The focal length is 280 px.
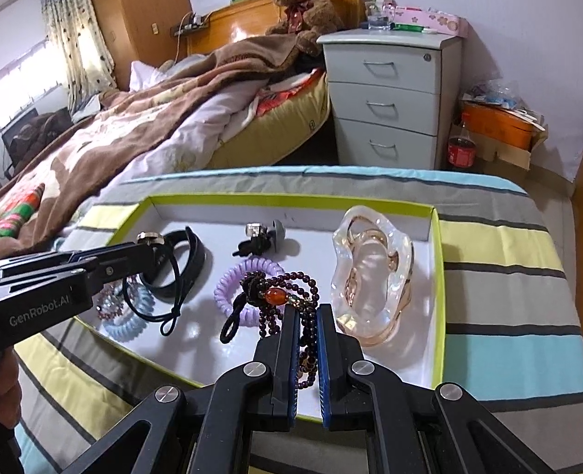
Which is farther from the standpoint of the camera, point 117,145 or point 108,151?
point 117,145

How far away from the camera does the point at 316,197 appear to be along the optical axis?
8.57 inches

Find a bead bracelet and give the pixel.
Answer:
(293, 297)

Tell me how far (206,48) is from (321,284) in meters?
2.124

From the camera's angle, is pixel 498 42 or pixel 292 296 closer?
pixel 292 296

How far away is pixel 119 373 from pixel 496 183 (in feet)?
1.286

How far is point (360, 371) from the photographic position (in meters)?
0.075

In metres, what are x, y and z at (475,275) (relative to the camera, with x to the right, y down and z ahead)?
(0.134, 0.028, 0.175)

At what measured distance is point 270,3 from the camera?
116.4 cm

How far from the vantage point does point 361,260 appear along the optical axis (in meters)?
0.174

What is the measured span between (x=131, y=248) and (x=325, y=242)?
145 millimetres

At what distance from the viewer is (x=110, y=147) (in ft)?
2.396

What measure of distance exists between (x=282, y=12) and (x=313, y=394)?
5.400 ft

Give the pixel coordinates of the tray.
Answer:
(438, 301)

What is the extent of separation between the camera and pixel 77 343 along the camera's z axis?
19.5 cm

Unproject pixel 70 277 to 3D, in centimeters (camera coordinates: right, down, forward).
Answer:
(-9.7, 1.7, 9.6)

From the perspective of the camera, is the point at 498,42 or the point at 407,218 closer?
the point at 407,218

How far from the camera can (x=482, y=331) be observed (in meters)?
0.146

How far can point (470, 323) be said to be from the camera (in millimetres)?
152
